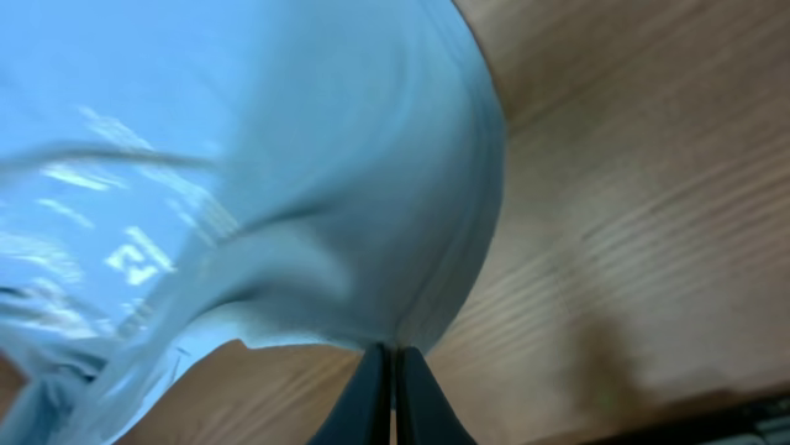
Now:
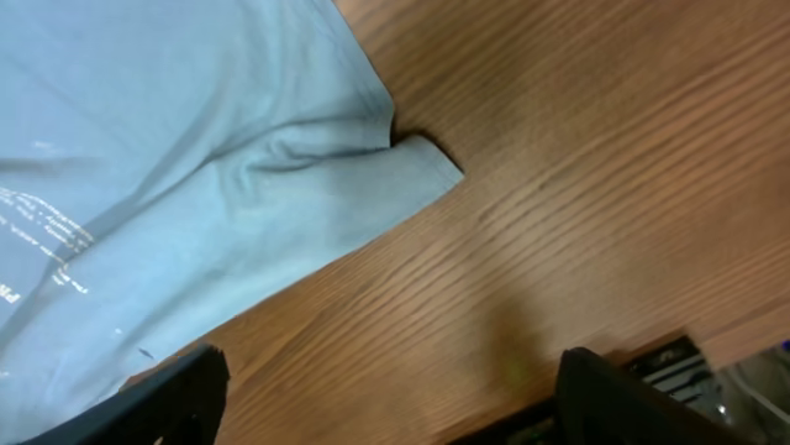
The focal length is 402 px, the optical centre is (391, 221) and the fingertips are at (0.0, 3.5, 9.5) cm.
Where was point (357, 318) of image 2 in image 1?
[455, 319]
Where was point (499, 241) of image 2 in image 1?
[602, 260]
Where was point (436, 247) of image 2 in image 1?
[537, 261]
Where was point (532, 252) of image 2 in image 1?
[636, 275]
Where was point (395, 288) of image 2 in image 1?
[494, 295]
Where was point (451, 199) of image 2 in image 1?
[556, 214]
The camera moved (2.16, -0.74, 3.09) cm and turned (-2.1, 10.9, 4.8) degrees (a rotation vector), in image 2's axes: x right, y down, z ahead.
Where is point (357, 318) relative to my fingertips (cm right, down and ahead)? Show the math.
Same point in image 1: (455, 319)
Lens distortion: small
Without the rotation = (455, 319) rotated by (2.1, -10.9, -4.8) degrees = (385, 300)
Disparity in x = 385 - 357 = 28 px
Pixels from centre = 385 - 391 = -6 px
Depth = (focal length · move right - pixels from centre · move ahead) / disparity = (402 · 2.16 - (-6) · 3.09) / 28 = (868.32 - (-18.54)) / 28 = 886.86 / 28 = 31.7 cm
Right of the camera = (x - centre x) · depth / focal length = (357 - 391) · 31.7 / 402 = -2.7 cm
Down from the camera = (y - centre y) · depth / focal length = (318 - 221) · 31.7 / 402 = 7.6 cm
From the fingertips = (right, down, depth) - fingertips = (-2.7, 7.6, 31.7) - (0.0, 3.5, 9.5) = (-2.7, 4.1, 22.2) cm
Between the fingers? no
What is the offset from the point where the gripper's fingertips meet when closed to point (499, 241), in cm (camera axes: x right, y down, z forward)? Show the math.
Same point in image 1: (602, 260)
Lens distortion: small, but the parallax is too slight for a reliable depth
Depth by eye ≈ 28.9 cm
Right of the camera = (x - centre x) · depth / focal length = (499 - 391) · 28.9 / 402 = 7.8 cm
Down from the camera = (y - centre y) · depth / focal length = (241 - 221) · 28.9 / 402 = 1.4 cm
From the fingertips = (right, down, depth) - fingertips = (7.8, 1.4, 28.9) - (0.0, 3.5, 9.5) = (7.8, -2.1, 19.4) cm
Between the fingers? no
